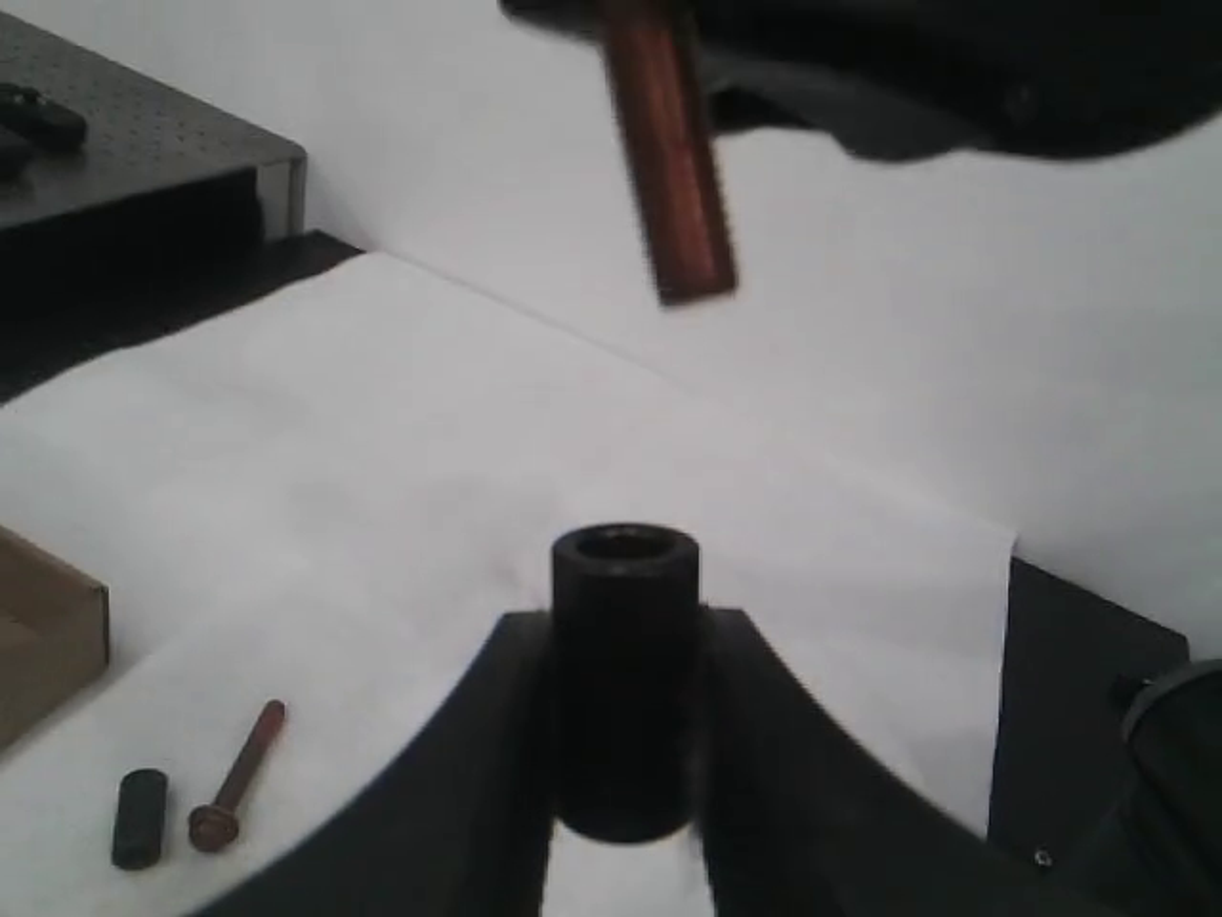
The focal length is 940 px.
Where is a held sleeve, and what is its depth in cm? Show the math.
Pixel: (627, 574)
Edges: (626, 524), (626, 843)
Span in the image = 843 - 524 = 319 px
Actual span: about 3.6 cm
Depth = focal length * actual span / span in the image = 940 * 3.6 / 319 = 10.6 cm
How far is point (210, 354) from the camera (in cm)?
62.8
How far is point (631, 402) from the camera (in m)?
0.713
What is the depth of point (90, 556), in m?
0.467
